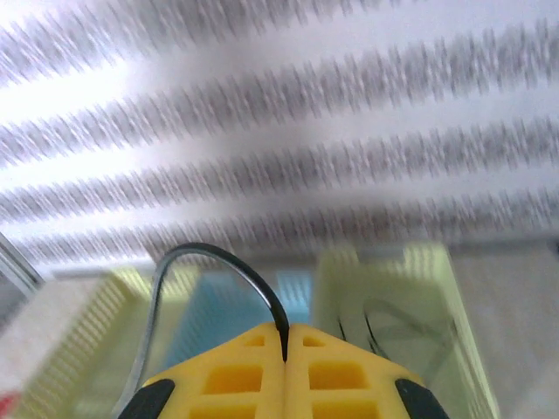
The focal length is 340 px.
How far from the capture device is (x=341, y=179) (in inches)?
23.94

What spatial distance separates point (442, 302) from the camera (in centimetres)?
56.4

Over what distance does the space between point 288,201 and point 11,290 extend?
0.74m

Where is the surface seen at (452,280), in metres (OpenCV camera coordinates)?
(0.261, 0.102, 0.518)

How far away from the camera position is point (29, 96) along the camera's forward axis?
0.57 metres

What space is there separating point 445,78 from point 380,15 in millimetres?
129

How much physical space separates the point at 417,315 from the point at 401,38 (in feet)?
1.37

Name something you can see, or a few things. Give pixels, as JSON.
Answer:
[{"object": "black cable", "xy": [210, 248]}]

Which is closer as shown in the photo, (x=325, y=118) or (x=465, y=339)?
(x=465, y=339)

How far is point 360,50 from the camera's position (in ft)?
1.56

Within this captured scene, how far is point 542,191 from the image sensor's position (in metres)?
0.57

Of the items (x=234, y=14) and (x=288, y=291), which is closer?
(x=234, y=14)

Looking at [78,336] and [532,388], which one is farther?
[78,336]

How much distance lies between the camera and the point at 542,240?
63.2cm

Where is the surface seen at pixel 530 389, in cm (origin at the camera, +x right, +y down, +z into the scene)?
(32.9, 23.2, 44.6)

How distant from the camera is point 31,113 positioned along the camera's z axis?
1.950ft

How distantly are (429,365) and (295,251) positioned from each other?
329 mm

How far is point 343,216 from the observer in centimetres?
65.8
